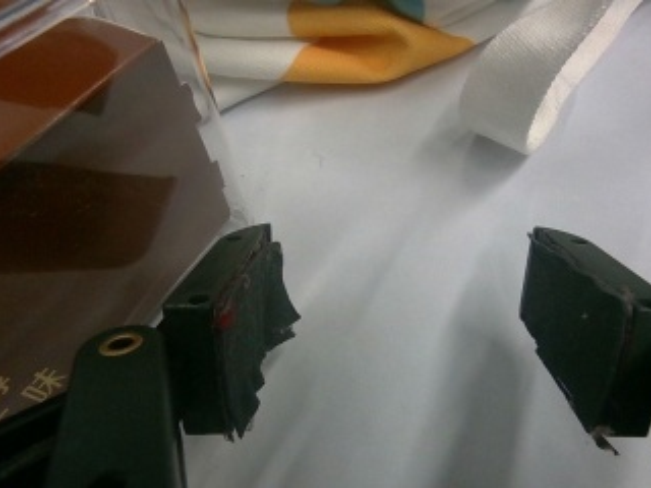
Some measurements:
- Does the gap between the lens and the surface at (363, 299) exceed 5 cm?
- yes
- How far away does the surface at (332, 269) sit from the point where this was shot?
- 12.5 cm
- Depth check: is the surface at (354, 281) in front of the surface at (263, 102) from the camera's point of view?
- yes
